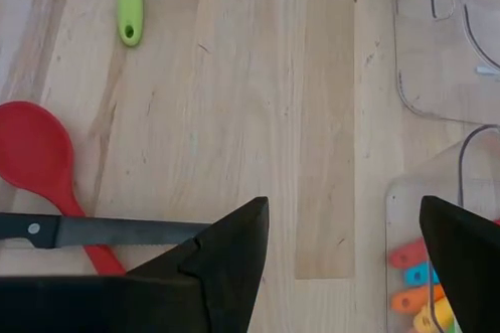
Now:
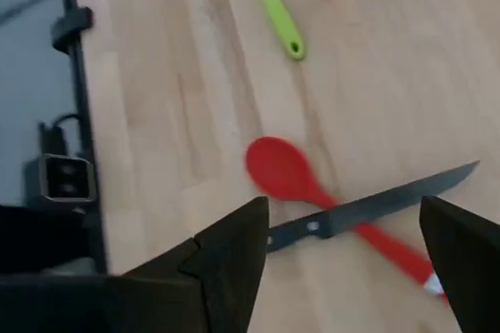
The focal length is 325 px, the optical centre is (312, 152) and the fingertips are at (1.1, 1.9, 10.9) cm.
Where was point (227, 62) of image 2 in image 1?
out of view
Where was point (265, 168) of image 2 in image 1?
[13, 140]
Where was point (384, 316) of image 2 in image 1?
out of view
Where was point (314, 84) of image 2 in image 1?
[132, 76]
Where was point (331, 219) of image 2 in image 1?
[62, 229]
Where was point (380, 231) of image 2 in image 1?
[116, 259]
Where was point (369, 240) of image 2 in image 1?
[94, 265]
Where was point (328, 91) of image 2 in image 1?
[142, 92]
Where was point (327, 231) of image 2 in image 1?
[52, 241]
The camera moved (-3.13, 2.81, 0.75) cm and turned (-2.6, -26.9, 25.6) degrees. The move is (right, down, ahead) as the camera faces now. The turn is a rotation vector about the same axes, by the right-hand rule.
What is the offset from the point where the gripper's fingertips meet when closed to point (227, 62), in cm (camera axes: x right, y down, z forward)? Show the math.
Match in image 1: out of view, so can't triangulate
Depth ≈ 30.3 cm
Right of the camera = (x − centre x) × depth ÷ focal length = (227 − 312) × 30.3 ÷ 325 = -7.9 cm
Down from the camera = (y − centre y) × depth ÷ focal length = (62 − 152) × 30.3 ÷ 325 = -8.4 cm
From the fingertips = (right, down, depth) − fingertips = (-7.9, -8.4, 30.3) − (1.1, 1.9, 10.9) = (-9.0, -10.3, 19.4) cm
Would the fingertips close on that exact spot? no
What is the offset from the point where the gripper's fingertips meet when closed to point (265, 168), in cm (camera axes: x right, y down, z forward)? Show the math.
Match in image 1: (13, 140)
Lens distortion: small, but the parallax is too slight for a reliable depth
Depth ≈ 26.0 cm
Right of the camera = (x − centre x) × depth ÷ focal length = (265 − 312) × 26.0 ÷ 325 = -3.8 cm
Down from the camera = (y − centre y) × depth ÷ focal length = (168 − 152) × 26.0 ÷ 325 = 1.3 cm
From the fingertips = (right, down, depth) − fingertips = (-3.8, 1.3, 26.0) − (1.1, 1.9, 10.9) = (-4.9, -0.6, 15.1) cm
Would the fingertips close on that exact spot? no
